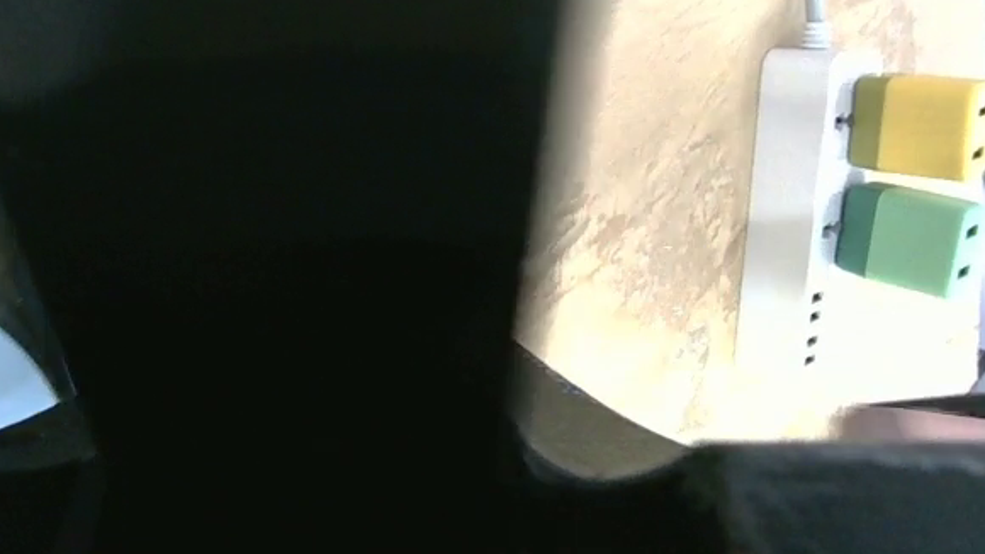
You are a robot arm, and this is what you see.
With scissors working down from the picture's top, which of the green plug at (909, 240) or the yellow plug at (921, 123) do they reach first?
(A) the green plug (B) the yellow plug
B
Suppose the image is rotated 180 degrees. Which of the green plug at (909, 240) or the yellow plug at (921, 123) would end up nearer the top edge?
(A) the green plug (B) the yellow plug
A
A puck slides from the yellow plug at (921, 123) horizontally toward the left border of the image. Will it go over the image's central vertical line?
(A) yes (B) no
A
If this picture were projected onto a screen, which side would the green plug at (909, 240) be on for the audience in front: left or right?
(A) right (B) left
A
